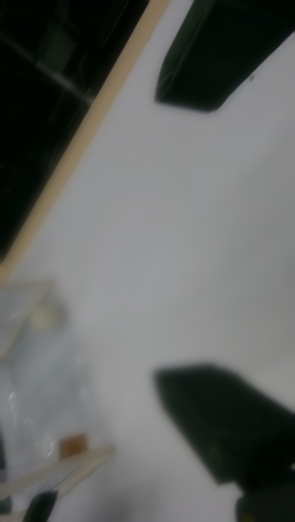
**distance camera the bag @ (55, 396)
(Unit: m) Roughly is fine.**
roughly 0.38 m

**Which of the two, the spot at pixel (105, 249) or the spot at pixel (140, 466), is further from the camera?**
the spot at pixel (105, 249)

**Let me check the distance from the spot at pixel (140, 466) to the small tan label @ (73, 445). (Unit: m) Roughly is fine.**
roughly 0.07 m

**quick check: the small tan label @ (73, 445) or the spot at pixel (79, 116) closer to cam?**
the small tan label @ (73, 445)

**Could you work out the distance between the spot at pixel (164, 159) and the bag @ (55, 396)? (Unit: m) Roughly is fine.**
roughly 0.35 m

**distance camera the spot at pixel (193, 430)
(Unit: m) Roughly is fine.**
roughly 0.06 m

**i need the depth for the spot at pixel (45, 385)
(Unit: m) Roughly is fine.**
roughly 0.40 m

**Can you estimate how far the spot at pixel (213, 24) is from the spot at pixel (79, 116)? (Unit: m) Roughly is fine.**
roughly 1.78 m

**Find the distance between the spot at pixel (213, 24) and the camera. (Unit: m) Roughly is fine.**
roughly 0.06 m

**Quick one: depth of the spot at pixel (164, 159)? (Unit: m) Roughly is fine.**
roughly 0.30 m

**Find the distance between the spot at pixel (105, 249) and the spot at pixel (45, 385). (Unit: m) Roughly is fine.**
roughly 0.23 m

